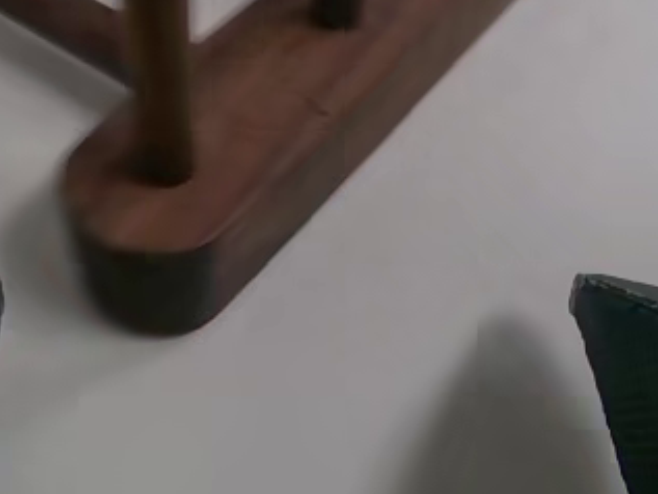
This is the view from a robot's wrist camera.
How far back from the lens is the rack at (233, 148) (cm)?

10.5 centimetres

